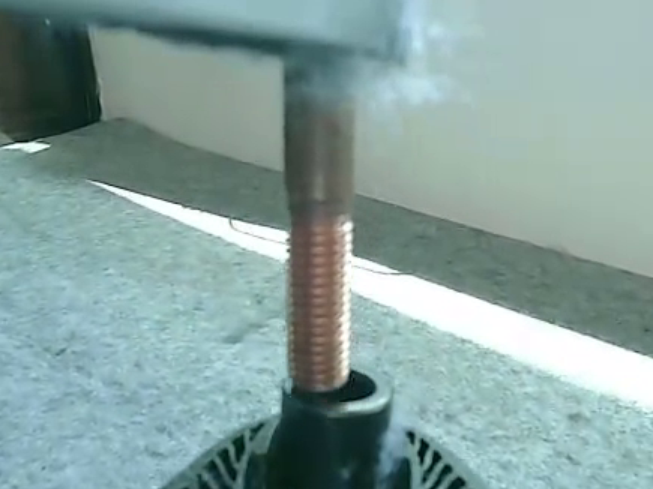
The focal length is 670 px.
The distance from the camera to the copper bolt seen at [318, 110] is 8.9 cm.
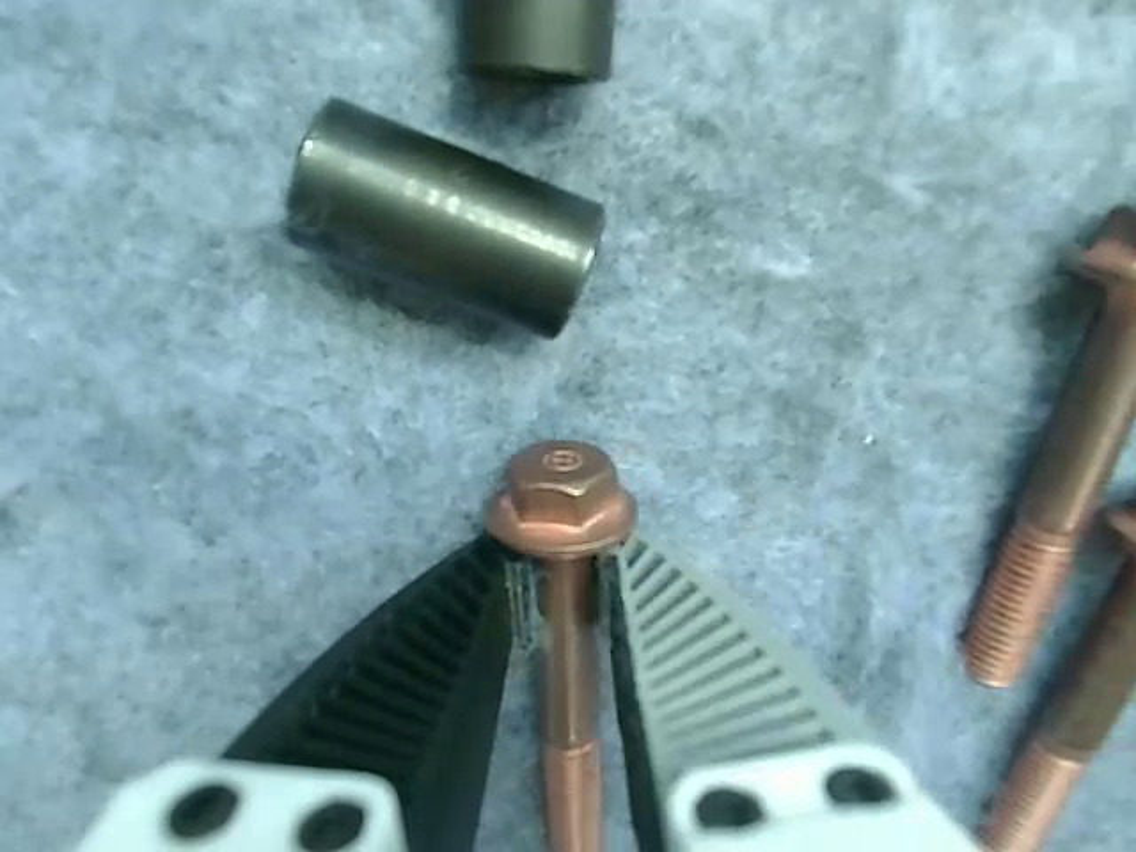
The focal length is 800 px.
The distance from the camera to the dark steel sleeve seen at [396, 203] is 9.0 cm.
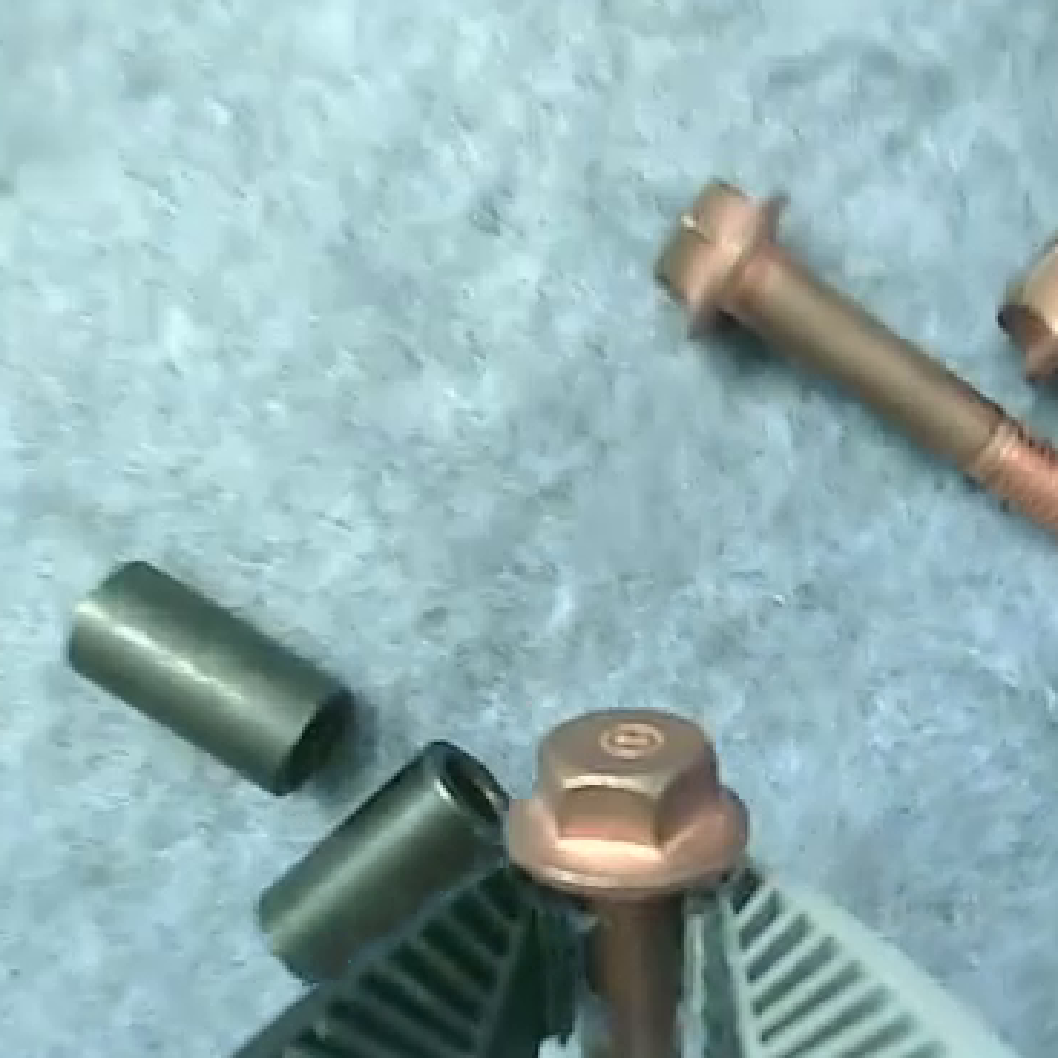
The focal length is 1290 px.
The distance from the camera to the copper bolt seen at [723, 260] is 15.2 cm.
